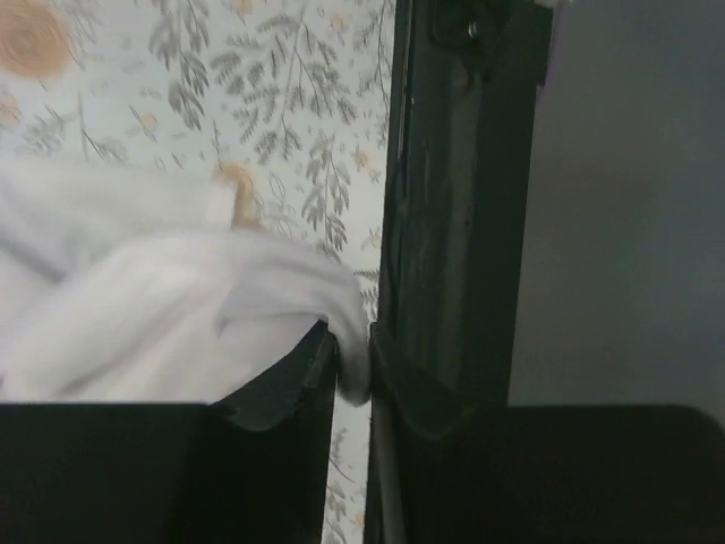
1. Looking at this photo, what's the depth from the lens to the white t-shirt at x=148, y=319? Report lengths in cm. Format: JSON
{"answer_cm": 25}
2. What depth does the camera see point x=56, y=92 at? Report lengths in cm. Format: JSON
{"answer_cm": 27}
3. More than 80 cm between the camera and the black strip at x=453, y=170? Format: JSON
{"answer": false}
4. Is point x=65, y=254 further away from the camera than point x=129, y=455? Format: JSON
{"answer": true}
